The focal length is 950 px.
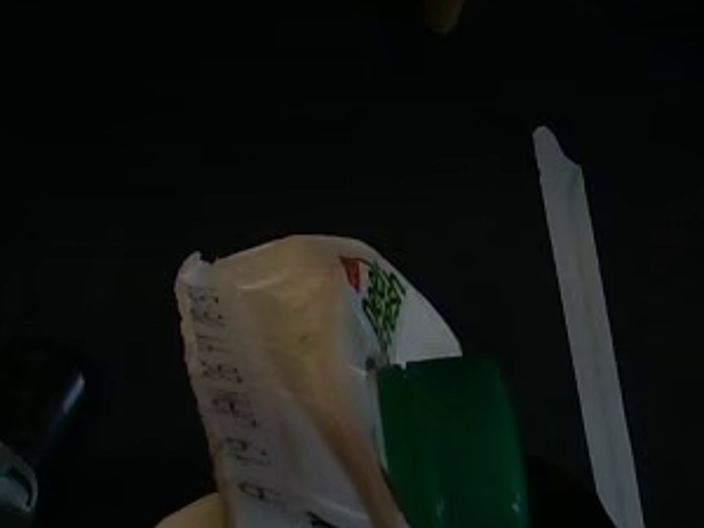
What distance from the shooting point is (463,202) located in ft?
2.29

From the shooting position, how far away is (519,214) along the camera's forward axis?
704 millimetres

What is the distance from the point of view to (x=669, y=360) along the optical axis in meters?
0.71

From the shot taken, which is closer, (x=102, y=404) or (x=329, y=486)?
(x=329, y=486)

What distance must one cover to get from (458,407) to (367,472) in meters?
0.01

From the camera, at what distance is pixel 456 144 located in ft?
2.30

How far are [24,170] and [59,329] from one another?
114mm

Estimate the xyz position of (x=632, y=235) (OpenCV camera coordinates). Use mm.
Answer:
(216, -21, 715)

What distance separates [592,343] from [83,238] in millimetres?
382

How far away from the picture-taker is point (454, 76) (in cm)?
70.0

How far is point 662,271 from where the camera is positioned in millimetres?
717

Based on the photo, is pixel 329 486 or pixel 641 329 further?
pixel 641 329

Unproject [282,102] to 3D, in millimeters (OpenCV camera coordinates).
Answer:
(-48, -117, 688)

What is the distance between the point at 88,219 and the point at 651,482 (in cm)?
46.1

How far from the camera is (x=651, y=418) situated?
70.8 cm

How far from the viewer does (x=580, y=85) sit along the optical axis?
2.345ft

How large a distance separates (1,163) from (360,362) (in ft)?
2.05

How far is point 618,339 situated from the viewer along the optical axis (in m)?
0.71

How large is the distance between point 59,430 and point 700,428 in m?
0.48

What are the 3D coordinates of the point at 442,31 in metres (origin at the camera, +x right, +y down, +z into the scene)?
(0.068, -0.170, 0.699)

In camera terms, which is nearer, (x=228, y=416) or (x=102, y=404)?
(x=228, y=416)
